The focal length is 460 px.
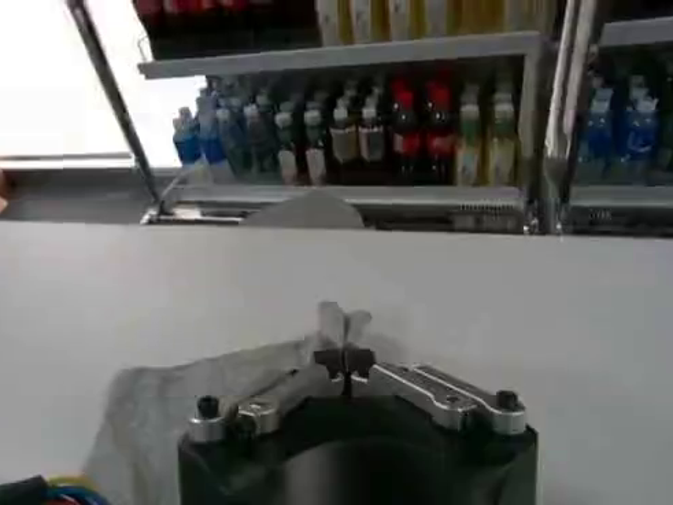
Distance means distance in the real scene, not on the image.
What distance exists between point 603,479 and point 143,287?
26.4cm

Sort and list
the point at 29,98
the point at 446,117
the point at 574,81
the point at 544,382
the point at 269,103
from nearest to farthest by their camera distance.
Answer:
the point at 544,382 < the point at 574,81 < the point at 446,117 < the point at 269,103 < the point at 29,98

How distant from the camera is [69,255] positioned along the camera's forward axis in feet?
1.099

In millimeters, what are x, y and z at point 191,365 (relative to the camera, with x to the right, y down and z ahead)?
(-75, 58, 231)

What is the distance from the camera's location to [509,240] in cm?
27.8

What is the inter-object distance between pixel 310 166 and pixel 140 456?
3.253 feet

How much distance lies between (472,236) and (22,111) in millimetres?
2508

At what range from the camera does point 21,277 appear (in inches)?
12.62

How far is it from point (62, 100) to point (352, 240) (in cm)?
224.1

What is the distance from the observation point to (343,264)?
0.928 ft

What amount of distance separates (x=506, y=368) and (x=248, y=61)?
3.217ft

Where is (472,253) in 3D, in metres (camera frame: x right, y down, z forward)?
(0.082, 0.000, 0.274)

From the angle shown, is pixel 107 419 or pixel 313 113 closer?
pixel 107 419

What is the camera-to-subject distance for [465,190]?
1053 mm

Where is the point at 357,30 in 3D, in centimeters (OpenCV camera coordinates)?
(4.2, -45.6, 94.4)

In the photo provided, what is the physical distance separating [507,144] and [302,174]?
0.495 m

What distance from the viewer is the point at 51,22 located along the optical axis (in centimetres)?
181.4

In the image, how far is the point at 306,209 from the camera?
3.529ft

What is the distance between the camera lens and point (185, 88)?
5.962 ft

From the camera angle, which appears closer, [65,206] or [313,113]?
[313,113]

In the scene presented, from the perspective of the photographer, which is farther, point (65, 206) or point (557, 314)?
point (65, 206)

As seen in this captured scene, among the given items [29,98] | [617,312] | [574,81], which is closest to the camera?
[617,312]

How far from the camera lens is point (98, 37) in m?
1.003
